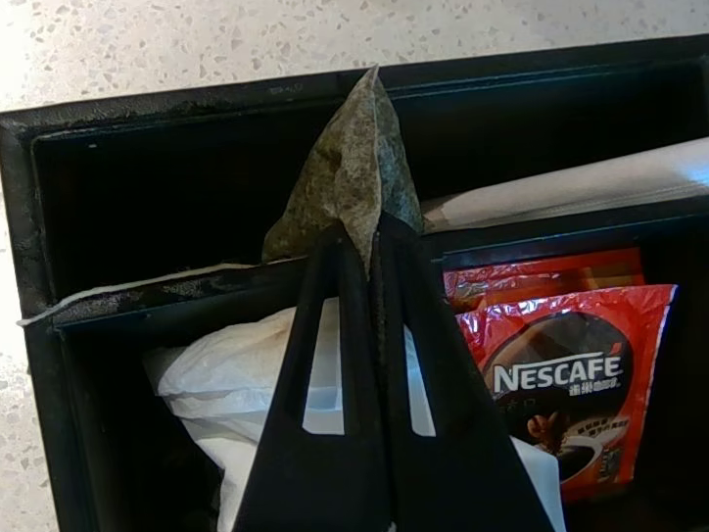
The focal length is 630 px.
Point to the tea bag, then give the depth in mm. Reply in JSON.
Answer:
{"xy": [351, 169], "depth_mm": 124}

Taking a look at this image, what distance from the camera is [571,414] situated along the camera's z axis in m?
0.181

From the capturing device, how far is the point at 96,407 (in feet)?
0.440

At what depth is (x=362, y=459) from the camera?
7.9 cm

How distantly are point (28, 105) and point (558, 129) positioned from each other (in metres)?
0.178

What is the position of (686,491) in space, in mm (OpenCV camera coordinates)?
(91, 62, 178)

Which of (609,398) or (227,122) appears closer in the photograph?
(227,122)

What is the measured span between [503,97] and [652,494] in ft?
0.417

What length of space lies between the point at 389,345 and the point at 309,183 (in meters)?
0.052

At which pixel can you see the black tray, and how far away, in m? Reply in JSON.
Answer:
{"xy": [18, 199], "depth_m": 0.119}

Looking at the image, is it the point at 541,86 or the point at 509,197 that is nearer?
the point at 541,86

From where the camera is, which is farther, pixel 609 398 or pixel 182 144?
pixel 609 398

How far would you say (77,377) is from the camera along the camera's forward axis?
124 millimetres

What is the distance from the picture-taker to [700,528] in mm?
158

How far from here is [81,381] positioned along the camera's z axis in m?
0.127

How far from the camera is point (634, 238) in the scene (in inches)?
6.61

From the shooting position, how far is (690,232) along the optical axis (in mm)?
167

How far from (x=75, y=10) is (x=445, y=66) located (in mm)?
161

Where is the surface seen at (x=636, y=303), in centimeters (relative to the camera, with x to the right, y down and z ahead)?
(7.6, 1.0, 17.4)
